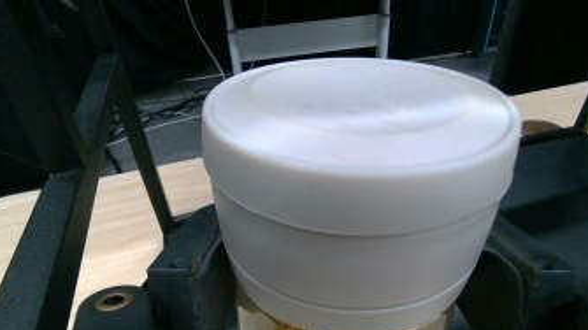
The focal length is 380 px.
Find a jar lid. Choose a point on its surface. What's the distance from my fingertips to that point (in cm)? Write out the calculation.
Where the fingertips would meet: pixel (343, 236), depth ~ 11.4 cm
Jar lid: pixel (360, 146), depth ~ 5.4 cm
Forward = object depth - fingertip depth = 5.4 - 11.4 = -6.0 cm
Right of the fingertips ~ -0.2 cm
Down from the fingertips ~ -1.7 cm
Straight-line distance = sqrt(forward**2 + right**2 + down**2) = sqrt((-6.0)**2 + (-0.2)**2 + (-1.7)**2) = 6.2 cm
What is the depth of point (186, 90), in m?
2.076
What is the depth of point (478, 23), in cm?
192.5
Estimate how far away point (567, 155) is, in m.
0.335
